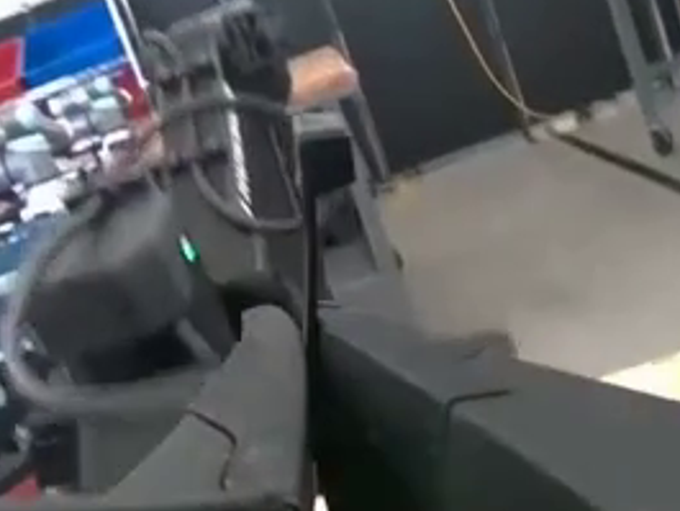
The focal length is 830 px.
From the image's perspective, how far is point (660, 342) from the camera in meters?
2.358

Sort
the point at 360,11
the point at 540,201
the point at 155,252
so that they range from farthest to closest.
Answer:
the point at 360,11 → the point at 540,201 → the point at 155,252

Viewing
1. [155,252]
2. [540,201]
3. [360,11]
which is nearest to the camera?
[155,252]

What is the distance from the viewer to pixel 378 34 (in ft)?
13.938

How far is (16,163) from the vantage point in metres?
2.298

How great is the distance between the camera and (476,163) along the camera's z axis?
450.4 cm

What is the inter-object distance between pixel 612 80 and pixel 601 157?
701 mm

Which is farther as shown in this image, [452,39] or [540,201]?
[452,39]

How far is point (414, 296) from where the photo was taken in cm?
313.6

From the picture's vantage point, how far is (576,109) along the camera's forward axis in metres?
4.412

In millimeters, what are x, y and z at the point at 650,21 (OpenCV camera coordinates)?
(1443, -1107, 4064)

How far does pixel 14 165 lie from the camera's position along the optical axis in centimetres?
229.9

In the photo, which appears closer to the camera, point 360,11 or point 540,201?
point 540,201

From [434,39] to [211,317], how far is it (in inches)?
164.19

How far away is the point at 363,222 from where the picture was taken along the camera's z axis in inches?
100.14

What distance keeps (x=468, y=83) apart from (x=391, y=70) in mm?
398

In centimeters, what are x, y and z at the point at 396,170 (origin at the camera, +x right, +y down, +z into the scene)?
(27.9, -44.9, 442.8)

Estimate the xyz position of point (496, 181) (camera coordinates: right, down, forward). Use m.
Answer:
(0.732, -0.364, 4.112)

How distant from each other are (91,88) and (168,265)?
9.776 feet

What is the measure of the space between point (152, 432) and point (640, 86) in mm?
3946

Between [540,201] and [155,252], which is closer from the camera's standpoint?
[155,252]

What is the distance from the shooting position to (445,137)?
4.381 m

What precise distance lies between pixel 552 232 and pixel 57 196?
1.881 meters
